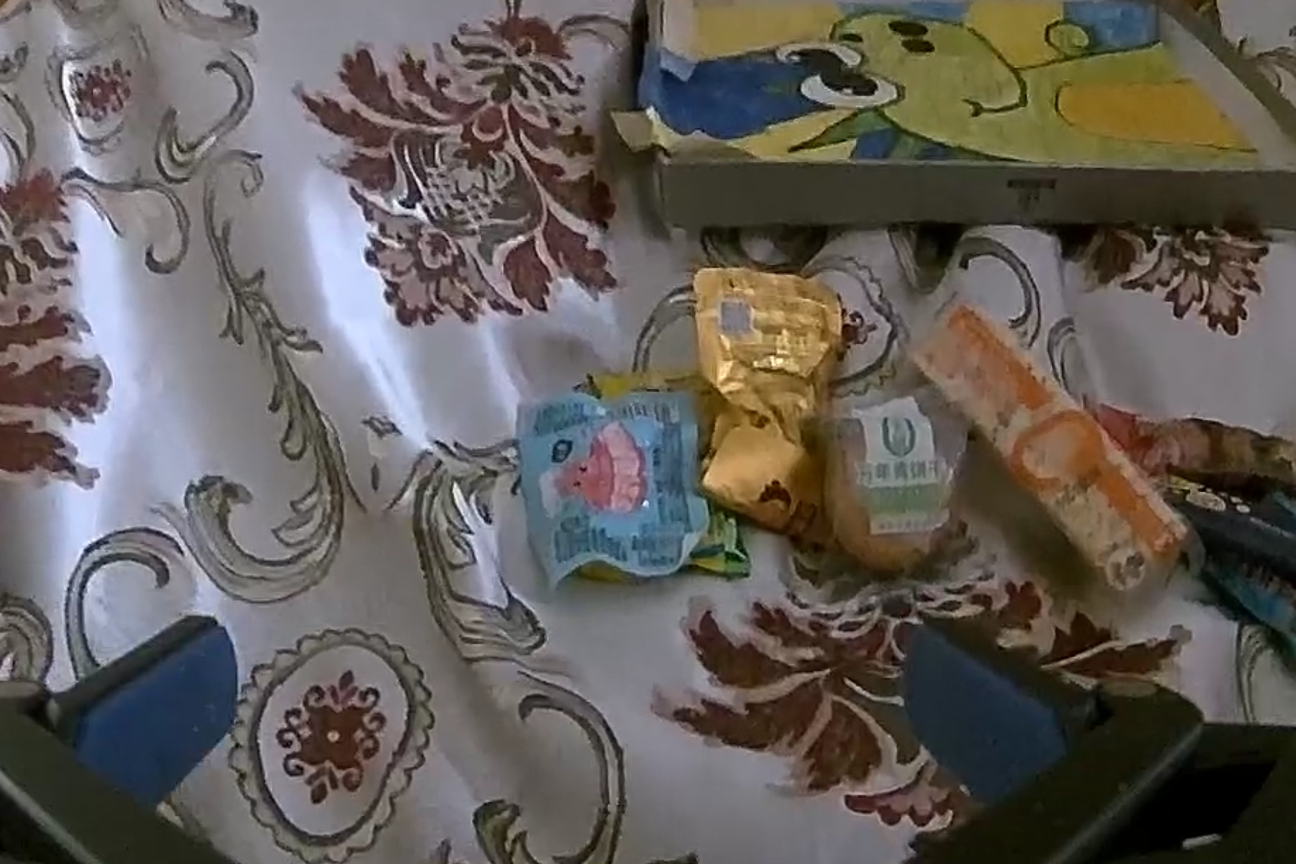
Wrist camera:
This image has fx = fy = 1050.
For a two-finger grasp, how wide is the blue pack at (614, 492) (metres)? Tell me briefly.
Measured across, the blue pack at (614, 492) comes to 0.063 meters.
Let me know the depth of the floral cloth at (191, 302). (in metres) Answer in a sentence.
The distance from the camera to the floral cloth at (191, 302) comes out to 0.401 meters.
